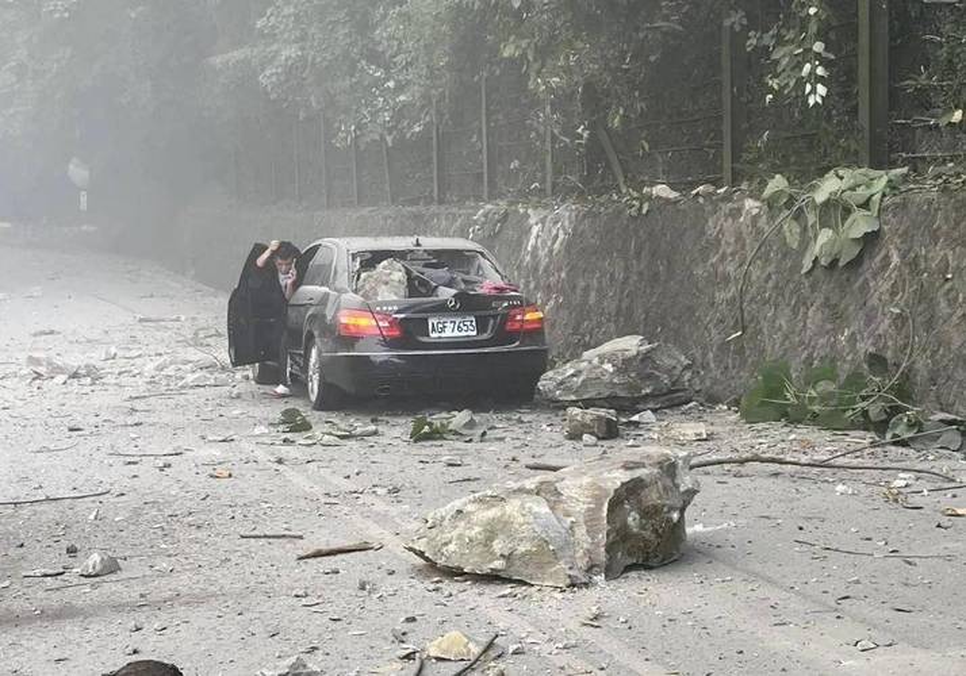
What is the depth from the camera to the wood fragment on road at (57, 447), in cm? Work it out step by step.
Opposite edges: (31, 451), (76, 446)
Real size across the line of sight ≈ 34.0 cm
Size in pixels = √((76 − 31)² + (451 − 446)²) = 45 px
Focal length ≈ 1450 px
Depth = focal length × real size / size in pixels = 1450 × 34.0 / 45 = 1095.6 cm
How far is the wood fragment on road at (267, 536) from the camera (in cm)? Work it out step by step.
Opposite edges: (239, 536), (303, 536)
Real size across the line of sight ≈ 33.1 cm
Size in pixels = 303 − 239 = 64 px
Depth = focal length × real size / size in pixels = 1450 × 33.1 / 64 = 749.9 cm
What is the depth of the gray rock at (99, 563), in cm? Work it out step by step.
Opposite edges: (77, 570), (119, 561)
Real size across the line of sight ≈ 19.7 cm
Size in pixels = √((119 − 77)² + (570 − 561)²) = 43 px
Depth = focal length × real size / size in pixels = 1450 × 19.7 / 43 = 664.3 cm
